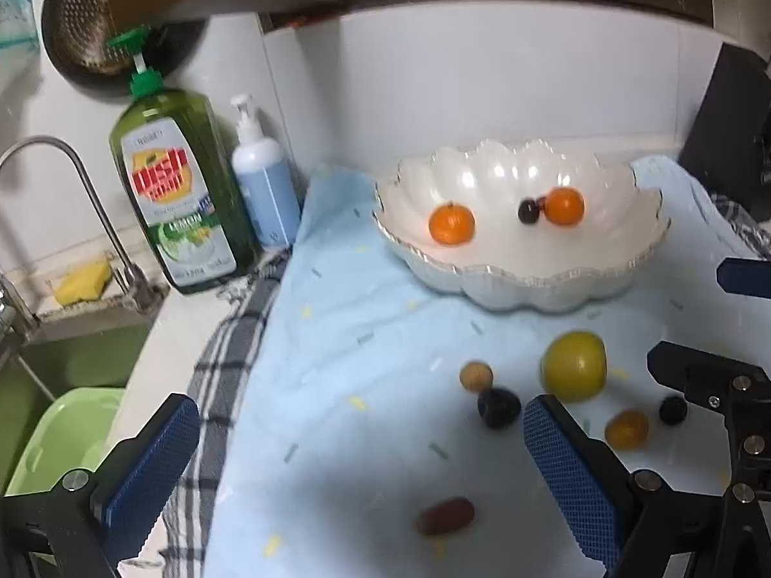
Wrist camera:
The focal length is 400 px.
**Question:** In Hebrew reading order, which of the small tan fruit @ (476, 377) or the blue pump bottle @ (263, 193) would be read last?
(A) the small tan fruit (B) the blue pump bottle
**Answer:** B

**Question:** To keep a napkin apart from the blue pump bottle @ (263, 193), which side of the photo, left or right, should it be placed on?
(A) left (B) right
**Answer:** B

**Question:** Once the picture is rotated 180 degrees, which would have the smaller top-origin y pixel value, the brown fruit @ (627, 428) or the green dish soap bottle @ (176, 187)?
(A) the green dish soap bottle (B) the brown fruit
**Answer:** B

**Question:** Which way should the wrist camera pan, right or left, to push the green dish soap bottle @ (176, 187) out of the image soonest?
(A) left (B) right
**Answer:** B

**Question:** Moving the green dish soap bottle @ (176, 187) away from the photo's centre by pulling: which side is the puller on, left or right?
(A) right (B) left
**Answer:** B

